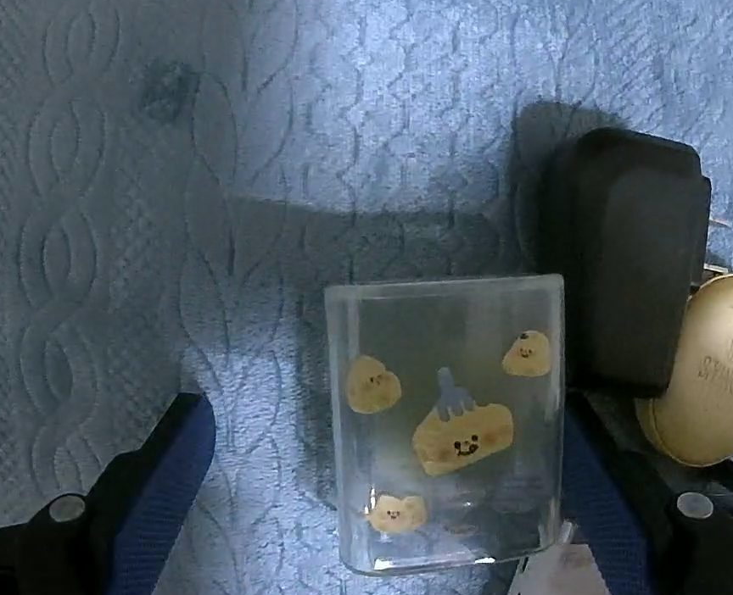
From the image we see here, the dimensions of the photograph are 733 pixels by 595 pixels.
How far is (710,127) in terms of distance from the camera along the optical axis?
12.0cm

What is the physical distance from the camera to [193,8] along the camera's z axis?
0.11m

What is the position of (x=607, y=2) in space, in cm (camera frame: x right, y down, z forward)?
(6.7, -8.0, 11.6)

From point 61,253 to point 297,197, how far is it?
0.06m

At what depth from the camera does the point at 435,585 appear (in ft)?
0.41

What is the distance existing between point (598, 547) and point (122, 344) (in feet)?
0.36

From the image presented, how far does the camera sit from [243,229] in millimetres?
113

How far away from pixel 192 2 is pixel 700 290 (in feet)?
0.47

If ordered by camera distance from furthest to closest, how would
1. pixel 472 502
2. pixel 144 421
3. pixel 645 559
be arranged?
1. pixel 144 421
2. pixel 472 502
3. pixel 645 559

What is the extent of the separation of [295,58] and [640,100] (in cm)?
9.0

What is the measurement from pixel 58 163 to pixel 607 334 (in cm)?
13.3

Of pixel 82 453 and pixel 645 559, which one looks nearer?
pixel 645 559

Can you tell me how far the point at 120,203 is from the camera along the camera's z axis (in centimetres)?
11.1

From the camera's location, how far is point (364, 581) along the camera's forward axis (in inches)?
4.80

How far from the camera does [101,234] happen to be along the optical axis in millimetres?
111

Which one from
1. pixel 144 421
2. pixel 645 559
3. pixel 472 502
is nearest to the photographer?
pixel 645 559

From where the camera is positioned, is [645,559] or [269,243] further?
[269,243]

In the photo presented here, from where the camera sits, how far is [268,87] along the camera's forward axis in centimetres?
11.1

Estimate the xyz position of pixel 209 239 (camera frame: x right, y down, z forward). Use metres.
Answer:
(-0.035, -0.013, 0.113)

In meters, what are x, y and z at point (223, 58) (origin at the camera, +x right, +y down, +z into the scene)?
(-0.034, -0.056, 0.110)

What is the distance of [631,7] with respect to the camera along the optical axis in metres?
0.12
